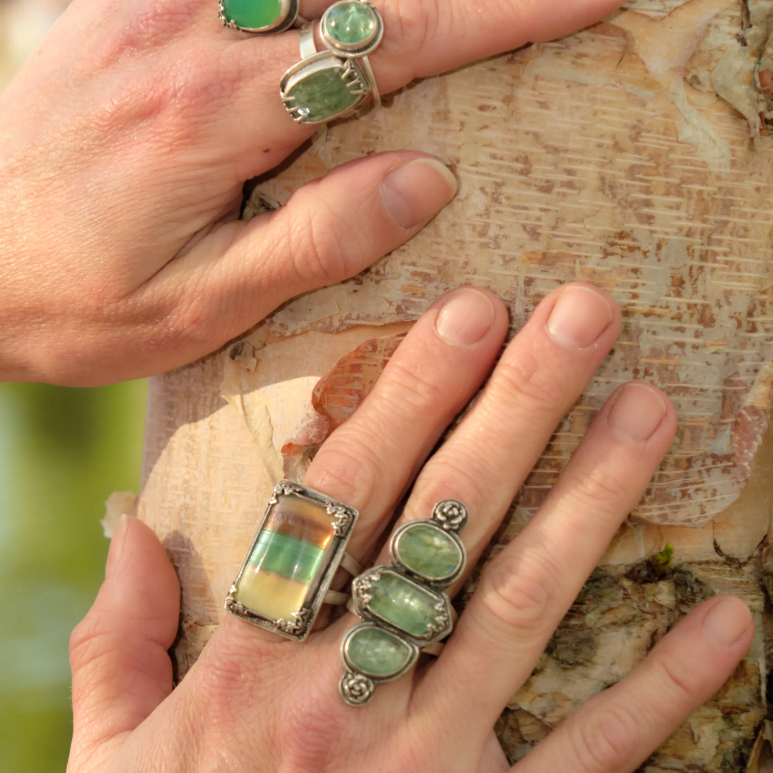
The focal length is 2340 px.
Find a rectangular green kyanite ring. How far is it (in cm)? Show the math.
Pixel: (291, 559)
Opposite edges: (263, 626), (320, 493)
Size in pixels = √((320 - 263)² + (626 - 493)²) = 145 px
Real size ≈ 2.8 cm
Distance from the camera = focal length × real size / size in pixels = 2340 × 2.8 / 145 = 45.2 cm
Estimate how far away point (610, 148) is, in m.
0.469
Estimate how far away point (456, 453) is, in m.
0.457
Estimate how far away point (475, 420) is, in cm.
45.8
